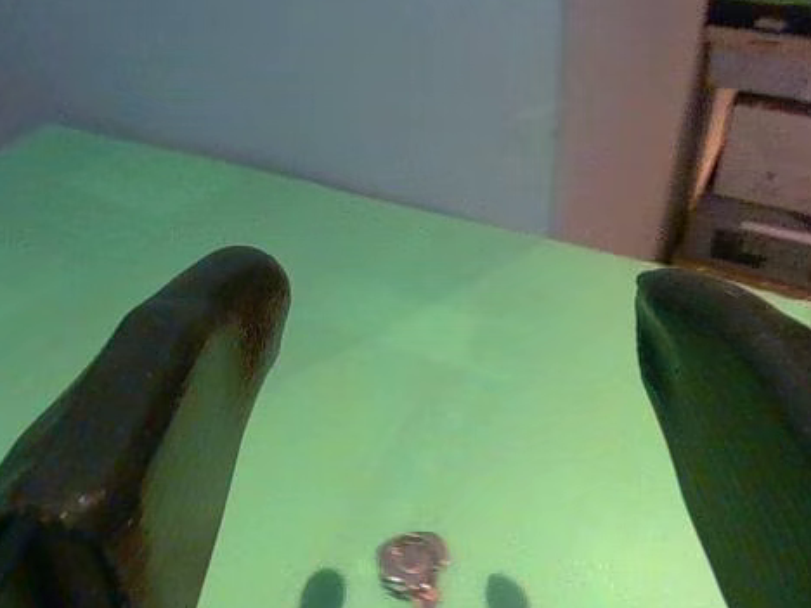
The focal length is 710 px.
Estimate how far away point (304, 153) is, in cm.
49.3
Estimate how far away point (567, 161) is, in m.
0.41
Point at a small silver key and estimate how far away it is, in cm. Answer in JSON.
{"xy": [416, 574], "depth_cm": 26.6}
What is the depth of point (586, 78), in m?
0.41
